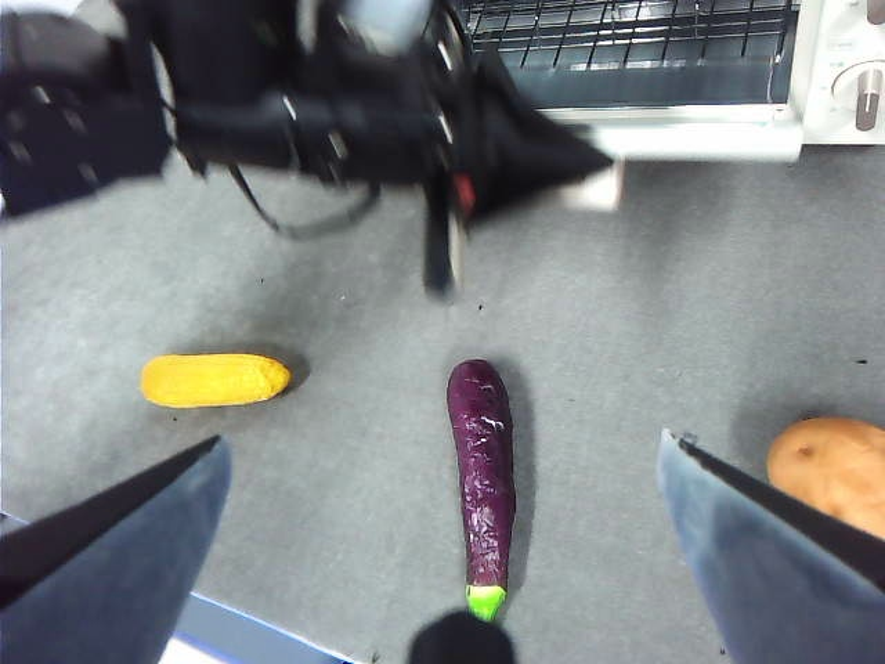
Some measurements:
Give the two-axis move, ignoring depth, that centers the gripper on the brown potato at pixel 831,472. Roughly is fine.
0.18m right and 0.10m down.
On which side, left or right, of the fingers is the corn cob at pixel 215,379?
Left, as far as I can tell.
Along the tool's pointing axis, how far past the tip is the brown potato at pixel 831,472? Roughly is fine.
0.14m from the fingertips.
How far must the jaws travel forward to reach the level of the corn cob at pixel 215,379? Roughly is fine.
0.32m in the pointing direction.
